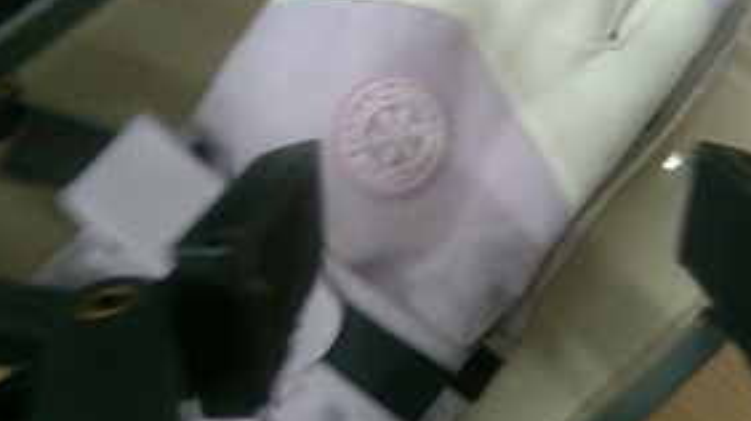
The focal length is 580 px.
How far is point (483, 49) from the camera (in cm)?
14.8
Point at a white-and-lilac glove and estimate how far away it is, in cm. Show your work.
Location: (478, 35)
Edge pixels: (259, 18), (557, 233)
Size in the image = √((557 − 259)² + (233 − 18)²) = 367 px
Physical size ≈ 9.5 cm
Depth = focal length × physical size / size in the image = 580 × 9.5 / 367 = 15.0 cm
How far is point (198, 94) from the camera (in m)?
0.213
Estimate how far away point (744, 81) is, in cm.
20.0
